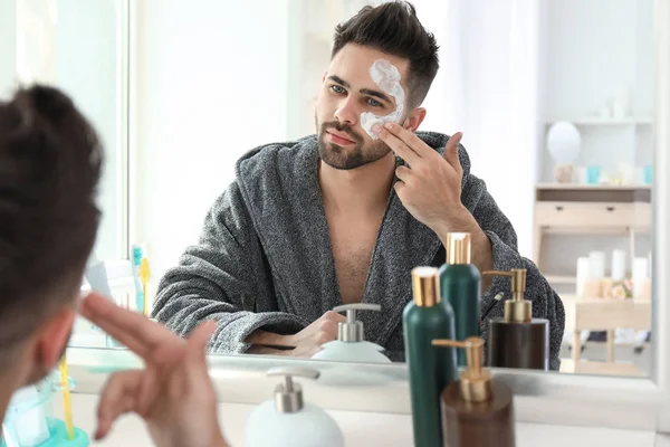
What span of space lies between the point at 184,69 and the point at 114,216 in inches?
9.0

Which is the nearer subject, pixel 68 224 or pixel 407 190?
pixel 68 224

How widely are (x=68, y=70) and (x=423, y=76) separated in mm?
507

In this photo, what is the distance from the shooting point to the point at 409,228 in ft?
2.93

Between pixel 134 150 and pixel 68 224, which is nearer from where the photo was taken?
pixel 68 224

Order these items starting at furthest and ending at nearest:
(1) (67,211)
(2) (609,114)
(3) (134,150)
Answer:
(3) (134,150) → (2) (609,114) → (1) (67,211)

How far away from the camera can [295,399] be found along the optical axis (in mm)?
717

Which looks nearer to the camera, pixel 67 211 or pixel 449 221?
pixel 67 211

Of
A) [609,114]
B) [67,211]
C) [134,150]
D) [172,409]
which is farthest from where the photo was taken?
[134,150]

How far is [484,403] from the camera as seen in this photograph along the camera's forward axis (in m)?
0.60

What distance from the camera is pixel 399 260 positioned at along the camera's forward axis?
898 millimetres

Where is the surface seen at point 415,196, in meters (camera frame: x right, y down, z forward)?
(0.10, -0.03, 0.88)

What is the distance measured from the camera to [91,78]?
100cm

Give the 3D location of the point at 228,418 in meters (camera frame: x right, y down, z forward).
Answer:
(-0.13, 0.24, 0.88)

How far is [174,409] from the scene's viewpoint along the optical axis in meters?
0.50

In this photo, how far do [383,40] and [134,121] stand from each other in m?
0.38

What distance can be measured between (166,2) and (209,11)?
0.07m

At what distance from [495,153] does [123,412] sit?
1.79 feet

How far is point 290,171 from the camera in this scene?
0.95 metres

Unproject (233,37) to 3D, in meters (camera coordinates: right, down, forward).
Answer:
(-0.14, -0.26, 0.97)

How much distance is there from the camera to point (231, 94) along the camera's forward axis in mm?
975

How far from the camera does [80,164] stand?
1.24 feet

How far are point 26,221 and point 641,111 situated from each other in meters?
0.72
